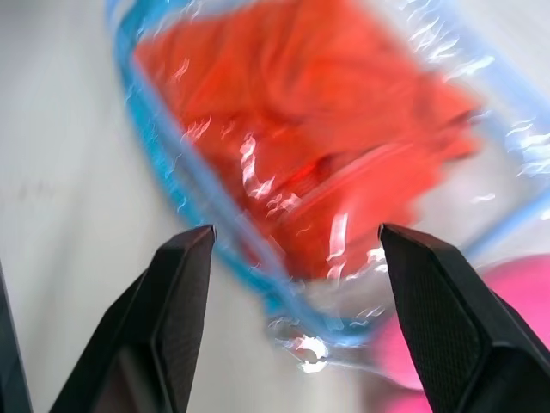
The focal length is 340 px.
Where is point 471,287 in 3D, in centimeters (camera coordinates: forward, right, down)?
(6.4, 3.8, 1.6)

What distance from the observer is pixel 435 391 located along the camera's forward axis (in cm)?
6.8

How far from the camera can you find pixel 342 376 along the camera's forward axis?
0.167m

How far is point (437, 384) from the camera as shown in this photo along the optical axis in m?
0.068

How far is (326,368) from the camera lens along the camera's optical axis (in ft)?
0.553

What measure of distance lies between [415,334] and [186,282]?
0.053 m

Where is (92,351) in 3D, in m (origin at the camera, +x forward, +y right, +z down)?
(0.058, -0.031, 0.025)

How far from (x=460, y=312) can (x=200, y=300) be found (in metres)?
0.056

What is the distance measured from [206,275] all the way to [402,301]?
52mm

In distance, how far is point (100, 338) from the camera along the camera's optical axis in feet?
0.195

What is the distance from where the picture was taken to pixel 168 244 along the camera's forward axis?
0.077 meters

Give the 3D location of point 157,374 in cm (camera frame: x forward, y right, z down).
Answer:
(6.1, -2.0, 3.0)

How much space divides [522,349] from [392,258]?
0.040 meters

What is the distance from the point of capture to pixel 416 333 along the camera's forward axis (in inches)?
3.01

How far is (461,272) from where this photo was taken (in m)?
0.067

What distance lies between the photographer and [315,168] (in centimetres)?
18.0
